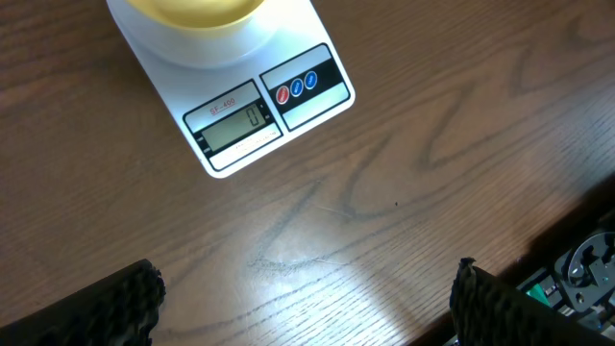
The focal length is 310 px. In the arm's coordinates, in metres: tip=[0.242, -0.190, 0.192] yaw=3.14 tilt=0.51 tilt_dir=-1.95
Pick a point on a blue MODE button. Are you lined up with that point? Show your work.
Blue MODE button: pixel (310, 77)
Spot straight below the gripper: (264, 212)
Error right in the image ≈ 0.038 m
Error up in the image ≈ 0.122 m
Image right, in the arm's axes = (cos(yaw), sin(yaw)) = (cos(3.14), sin(3.14)) = (-1.000, 0.002)
Image up, in the arm's axes = (-sin(yaw), cos(yaw)) = (-0.002, -1.000)
Move = error right × image right + error up × image up = 0.038 × (-1.000, 0.002) + 0.122 × (-0.002, -1.000) = (-0.038, -0.122) m
Target = tip + move = (0.242, -0.190) + (-0.038, -0.122) = (0.204, -0.312) m
Length of the move = √((-0.038)² + (-0.122)²) = 0.128 m
Lined up (within 0.02 m)? 0.128 ≥ 0.02, so no
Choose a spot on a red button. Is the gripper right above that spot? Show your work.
Red button: pixel (282, 96)
Spot straight below the gripper: (264, 212)
Error right in the image ≈ 0.013 m
Error up in the image ≈ 0.103 m
Image right, in the arm's axes = (cos(yaw), sin(yaw)) = (cos(3.14), sin(3.14)) = (-1.000, 0.002)
Image up, in the arm's axes = (-sin(yaw), cos(yaw)) = (-0.002, -1.000)
Move = error right × image right + error up × image up = 0.013 × (-1.000, 0.002) + 0.103 × (-0.002, -1.000) = (-0.013, -0.103) m
Target = tip + move = (0.242, -0.190) + (-0.013, -0.103) = (0.229, -0.293) m
Length of the move = √((-0.013)² + (-0.103)²) = 0.104 m
Lined up (within 0.02 m)? 0.104 ≥ 0.02, so no
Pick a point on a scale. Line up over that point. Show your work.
Scale: pixel (246, 105)
Spot straight below the gripper: (264, 212)
Error right in the image ≈ -0.018 m
Error up in the image ≈ 0.094 m
Image right, in the arm's axes = (cos(yaw), sin(yaw)) = (cos(3.14), sin(3.14)) = (-1.000, 0.002)
Image up, in the arm's axes = (-sin(yaw), cos(yaw)) = (-0.002, -1.000)
Move = error right × image right + error up × image up = -0.018 × (-1.000, 0.002) + 0.094 × (-0.002, -1.000) = (0.018, -0.094) m
Target = tip + move = (0.242, -0.190) + (0.018, -0.094) = (0.260, -0.284) m
Length of the move = √(0.018² + (-0.094)²) = 0.096 m
Already lined up (within 0.02 m)? 0.096 ≥ 0.02, so no
